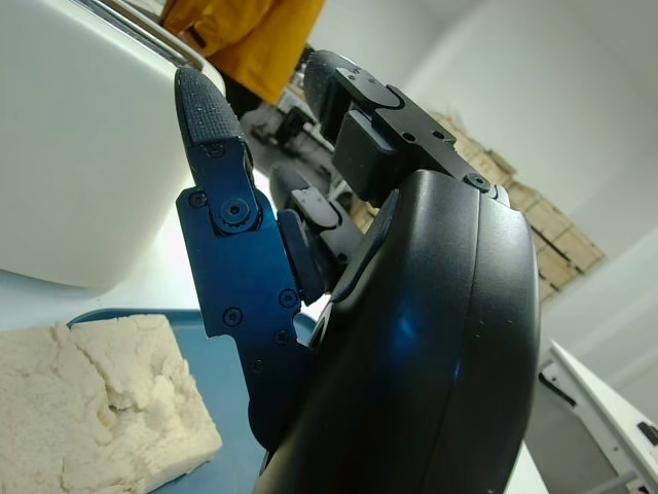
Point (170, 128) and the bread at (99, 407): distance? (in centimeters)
around 14.3 centimeters

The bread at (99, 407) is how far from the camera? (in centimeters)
around 14.7 centimeters

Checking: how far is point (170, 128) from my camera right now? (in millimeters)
around 164 millimeters

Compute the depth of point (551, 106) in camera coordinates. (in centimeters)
around 322.5 centimeters

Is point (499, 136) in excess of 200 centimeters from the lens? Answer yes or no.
yes

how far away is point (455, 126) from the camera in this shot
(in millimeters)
around 3515 millimeters

